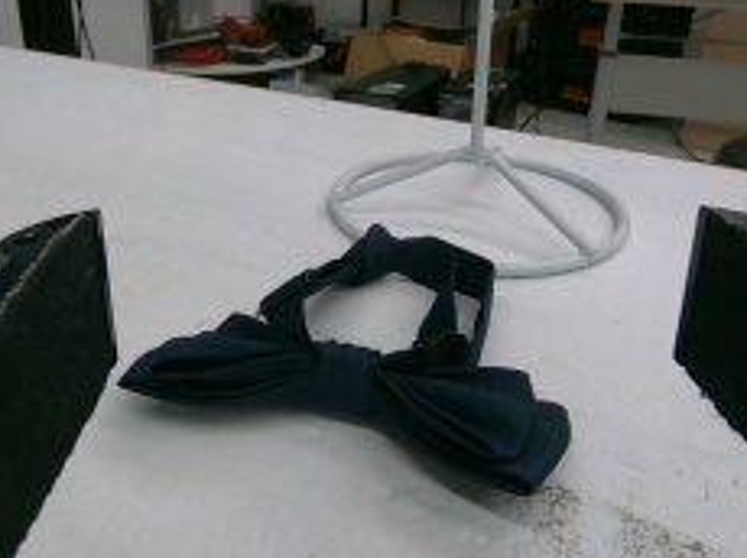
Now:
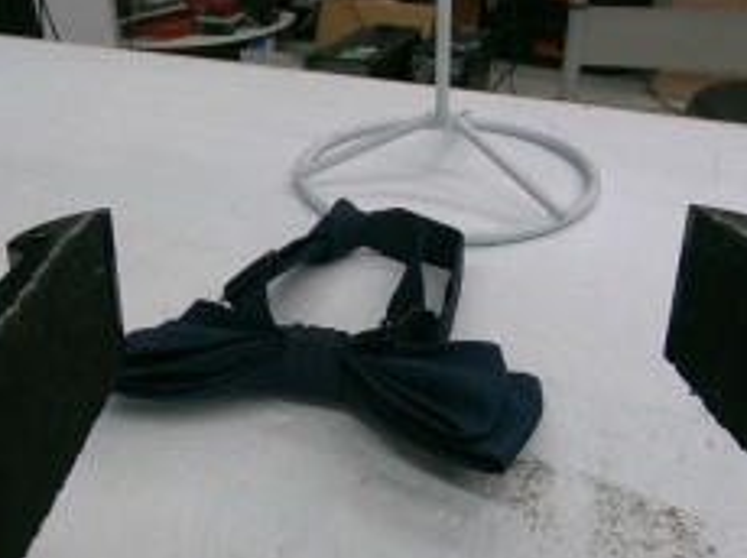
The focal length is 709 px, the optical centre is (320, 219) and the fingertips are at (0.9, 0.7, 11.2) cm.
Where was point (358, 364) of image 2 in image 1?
[391, 382]
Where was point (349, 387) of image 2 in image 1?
[380, 404]
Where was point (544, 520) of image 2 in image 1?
[569, 546]
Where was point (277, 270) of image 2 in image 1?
[312, 289]
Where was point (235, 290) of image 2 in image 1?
[270, 305]
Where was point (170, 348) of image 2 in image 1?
[206, 356]
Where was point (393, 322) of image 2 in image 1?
[424, 344]
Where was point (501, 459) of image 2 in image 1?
[529, 481]
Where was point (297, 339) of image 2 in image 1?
[330, 355]
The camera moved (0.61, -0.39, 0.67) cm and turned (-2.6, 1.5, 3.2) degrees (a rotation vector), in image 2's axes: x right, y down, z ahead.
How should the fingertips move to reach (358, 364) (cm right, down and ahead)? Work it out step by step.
Match in image 1: (391, 382)
Lens distortion: small
Without the rotation = (391, 382) rotated by (2.6, -1.5, -3.2) degrees = (380, 344)
Parallax in x = 380 - 358 = 22 px
Pixels from centre = 380 - 320 = 60 px
Depth = (focal length × move right - pixels from centre × move ahead) / parallax = (709 × 0.61 - 60 × 0.67) / 22 = (432.49 - 40.2) / 22 = 392.29 / 22 = 17.8 cm
Right of the camera = (x - centre x) × depth / focal length = (358 - 320) × 17.8 / 709 = 1.0 cm
Down from the camera = (y - centre y) × depth / focal length = (364 - 219) × 17.8 / 709 = 3.6 cm
From the fingertips = (right, down, depth) - fingertips = (1.0, 3.6, 17.8) - (0.9, 0.7, 11.2) = (0.1, 2.9, 6.6) cm
Would closing now pinch that exact spot? no
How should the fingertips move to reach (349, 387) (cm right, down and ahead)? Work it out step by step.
Match in image 1: (380, 404)
Lens distortion: small
Without the rotation = (380, 404) rotated by (2.6, -1.5, -3.2) degrees = (370, 367)
Parallax in x = 370 - 349 = 21 px
Pixels from centre = 370 - 320 = 50 px
Depth = (focal length × move right - pixels from centre × move ahead) / parallax = (709 × 0.61 - 50 × 0.67) / 21 = (432.49 - 33.5) / 21 = 398.99 / 21 = 19.0 cm
Right of the camera = (x - centre x) × depth / focal length = (349 - 320) × 19.0 / 709 = 0.8 cm
Down from the camera = (y - centre y) × depth / focal length = (387 - 219) × 19.0 / 709 = 4.5 cm
From the fingertips = (right, down, depth) - fingertips = (0.8, 4.5, 19.0) - (0.9, 0.7, 11.2) = (-0.1, 3.8, 7.8) cm
Would closing now pinch that exact spot? no
